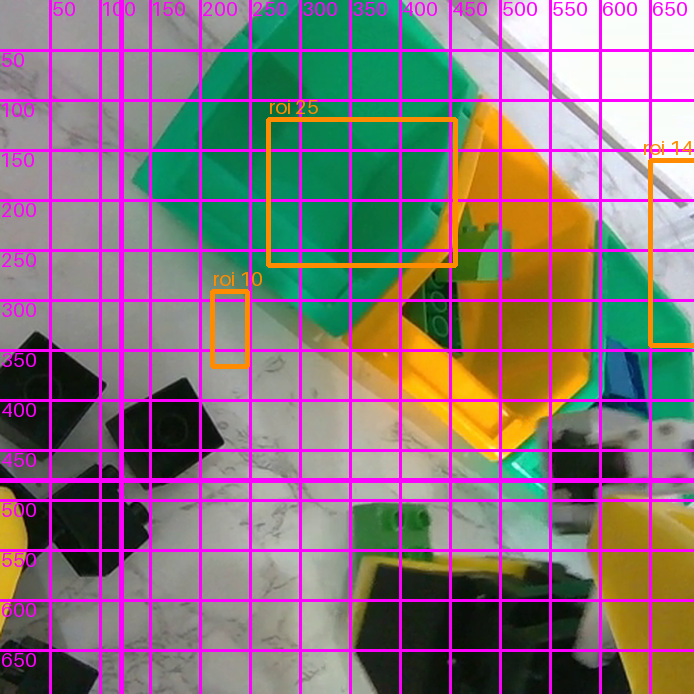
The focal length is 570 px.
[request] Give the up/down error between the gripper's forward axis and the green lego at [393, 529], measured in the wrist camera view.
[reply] 14 cm down
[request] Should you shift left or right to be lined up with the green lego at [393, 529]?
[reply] Right
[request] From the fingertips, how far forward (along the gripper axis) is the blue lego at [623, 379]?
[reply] 23 cm
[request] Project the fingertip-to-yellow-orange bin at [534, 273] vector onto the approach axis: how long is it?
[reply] 29 cm
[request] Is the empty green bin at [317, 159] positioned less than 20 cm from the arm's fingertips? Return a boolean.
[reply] False
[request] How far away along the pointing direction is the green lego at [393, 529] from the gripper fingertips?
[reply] 12 cm
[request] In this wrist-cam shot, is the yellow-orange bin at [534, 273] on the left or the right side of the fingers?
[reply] Right
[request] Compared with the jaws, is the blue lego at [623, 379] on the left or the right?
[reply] Right
